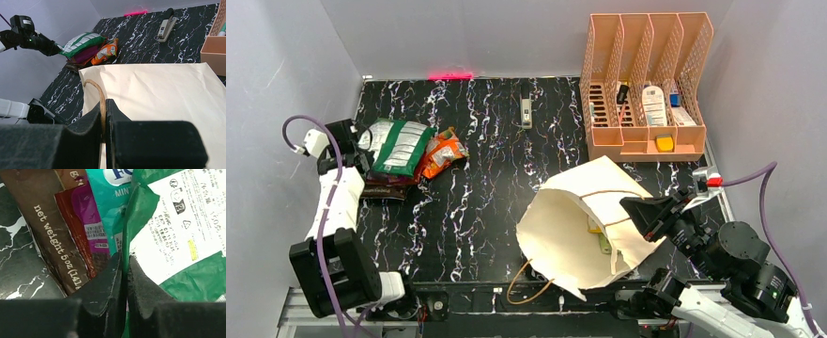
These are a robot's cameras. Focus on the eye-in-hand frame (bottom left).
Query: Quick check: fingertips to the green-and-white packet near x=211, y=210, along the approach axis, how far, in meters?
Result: Approximately 0.041 meters.
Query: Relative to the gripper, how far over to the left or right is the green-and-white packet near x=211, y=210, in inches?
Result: About 2.4 inches right.
